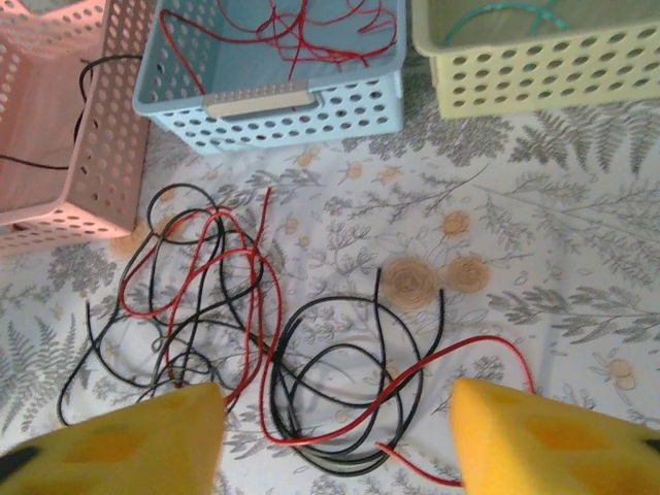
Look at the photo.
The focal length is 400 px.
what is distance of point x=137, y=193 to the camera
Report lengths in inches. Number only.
15.0
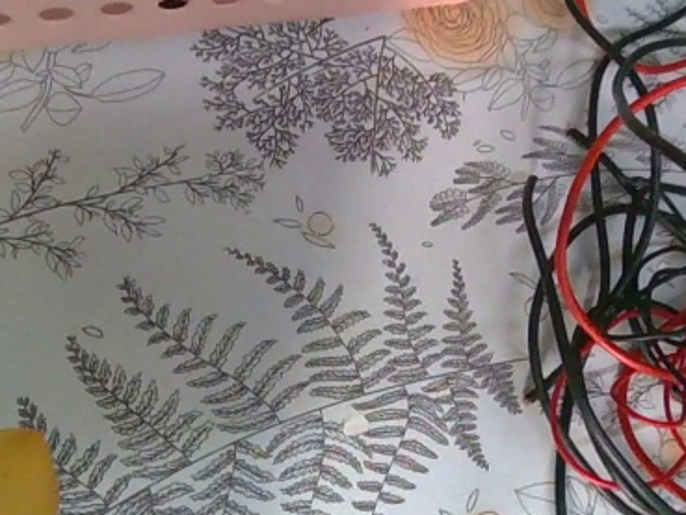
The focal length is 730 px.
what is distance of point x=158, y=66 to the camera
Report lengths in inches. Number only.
8.4
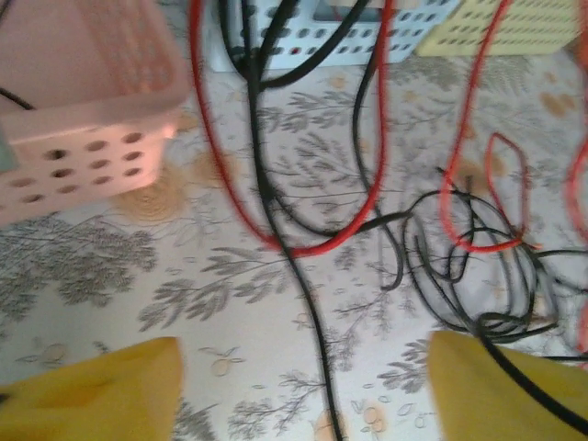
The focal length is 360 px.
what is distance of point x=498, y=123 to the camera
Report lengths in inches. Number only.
14.3
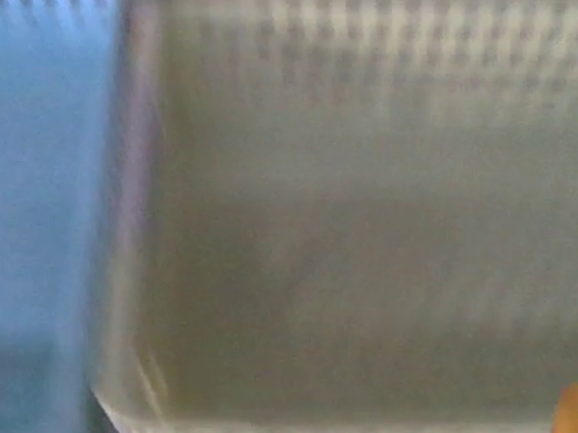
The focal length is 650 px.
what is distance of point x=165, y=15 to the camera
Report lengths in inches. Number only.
11.5
